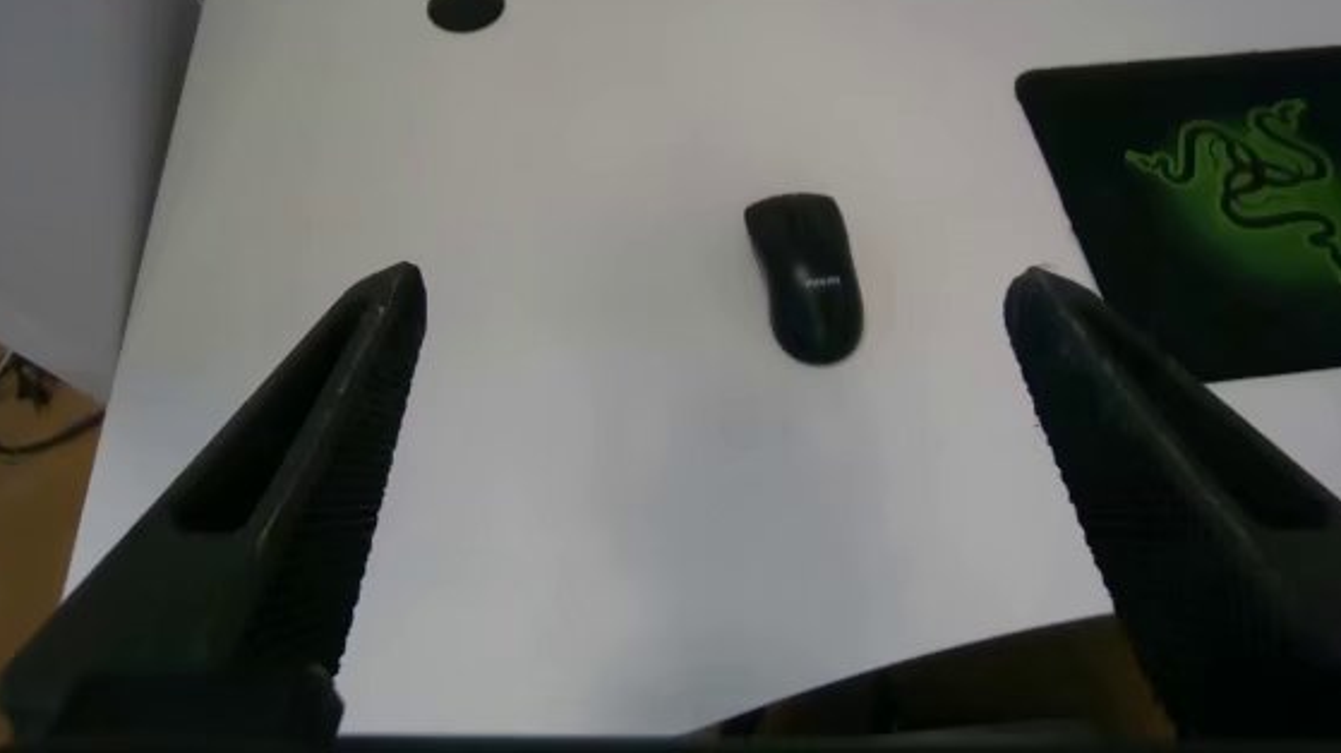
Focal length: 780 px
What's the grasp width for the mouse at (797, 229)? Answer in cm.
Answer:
4.9 centimeters
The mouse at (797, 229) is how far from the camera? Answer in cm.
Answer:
46.0 centimeters
